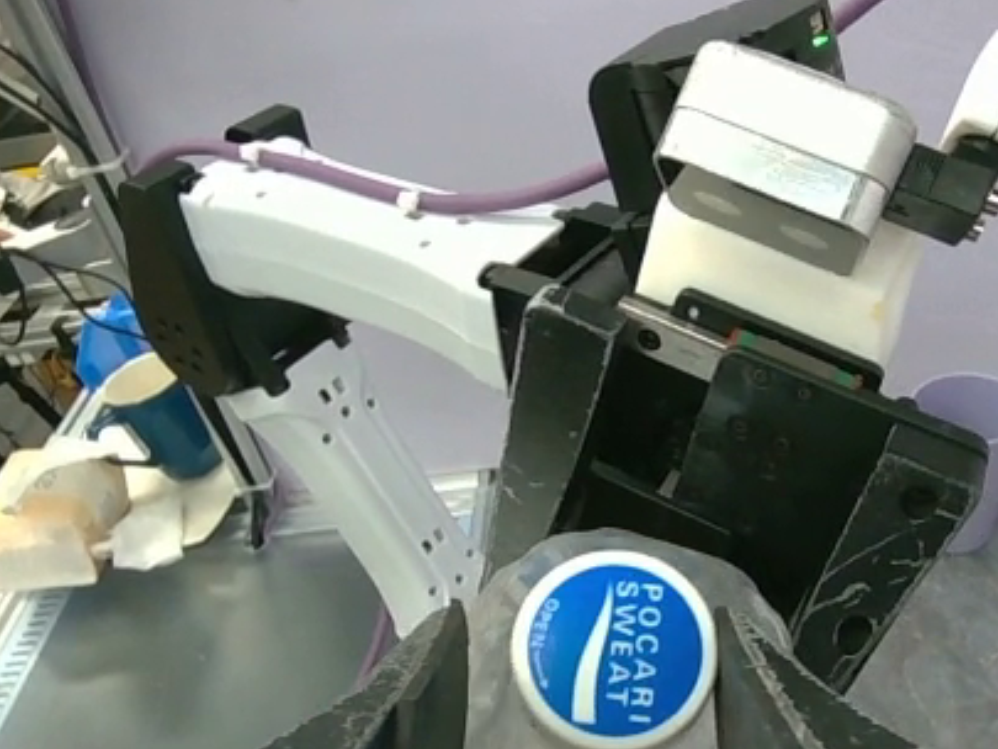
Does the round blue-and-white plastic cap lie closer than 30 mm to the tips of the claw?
yes
